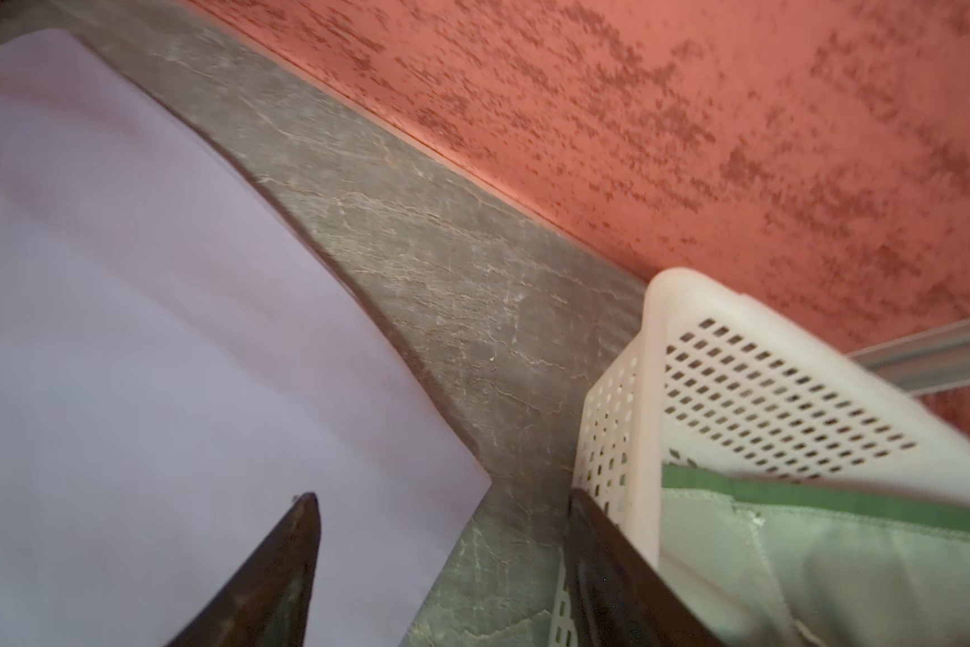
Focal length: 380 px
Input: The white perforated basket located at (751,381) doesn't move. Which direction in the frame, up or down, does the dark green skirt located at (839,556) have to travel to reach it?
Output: Up
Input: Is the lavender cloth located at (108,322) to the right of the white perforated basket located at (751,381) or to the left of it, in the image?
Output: Left
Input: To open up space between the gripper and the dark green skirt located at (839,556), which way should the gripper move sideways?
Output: Left
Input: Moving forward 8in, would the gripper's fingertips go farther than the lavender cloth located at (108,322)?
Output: Yes
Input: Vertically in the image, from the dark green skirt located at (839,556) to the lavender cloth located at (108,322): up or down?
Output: Up
